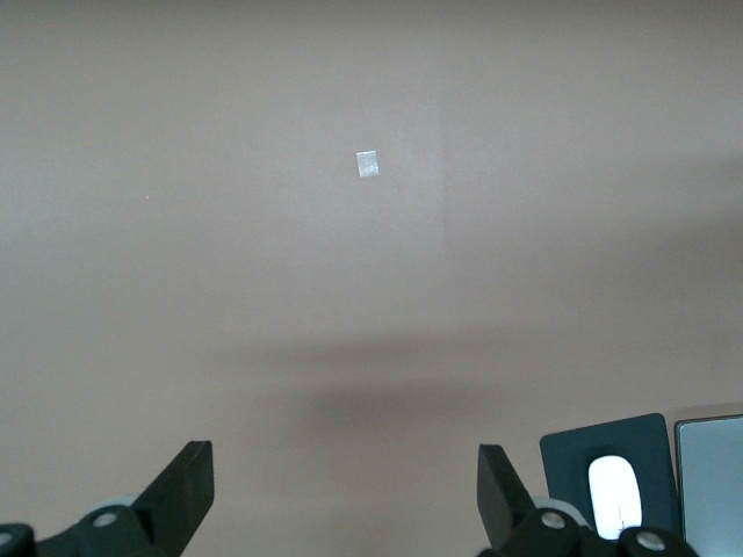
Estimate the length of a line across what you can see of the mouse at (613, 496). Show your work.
True span ≈ 6.1 cm
Opposite edges: (591, 500), (639, 493)
Span in the image = √((639 − 591)² + (500 − 493)²) = 49 px
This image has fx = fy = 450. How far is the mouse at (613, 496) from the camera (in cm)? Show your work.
Depth = focal length × true span / span in the image = 450 × 6.1 / 49 = 56.0 cm
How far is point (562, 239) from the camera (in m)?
0.556
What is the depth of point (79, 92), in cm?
55.3
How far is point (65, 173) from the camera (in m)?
0.563
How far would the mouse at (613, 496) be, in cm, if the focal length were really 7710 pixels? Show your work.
Depth = focal length × true span / span in the image = 7710 × 6.1 / 49 = 959.8 cm
